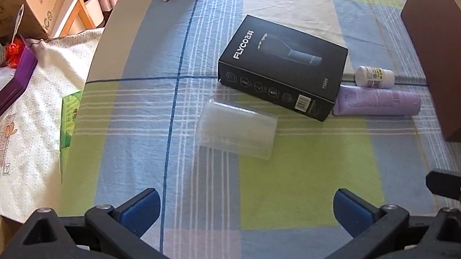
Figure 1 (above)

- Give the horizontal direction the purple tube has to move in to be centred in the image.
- Left.
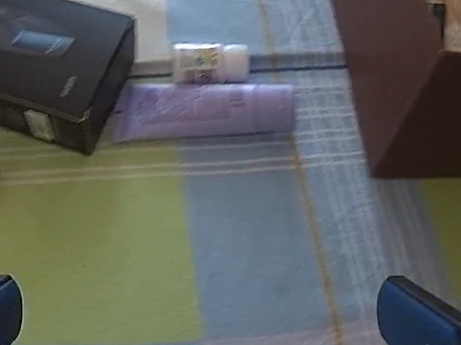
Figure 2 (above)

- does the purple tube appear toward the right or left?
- Left.
